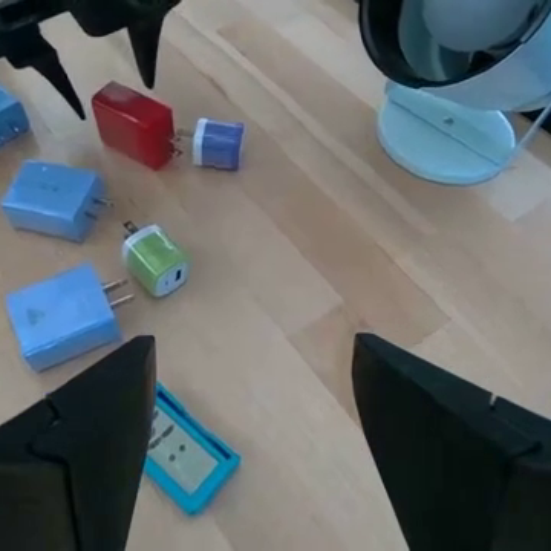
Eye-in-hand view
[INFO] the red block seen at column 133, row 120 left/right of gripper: Left.
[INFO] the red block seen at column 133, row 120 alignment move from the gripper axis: 0.068 metres to the left, 0.032 metres up.
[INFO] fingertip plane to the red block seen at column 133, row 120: 0.280 metres.
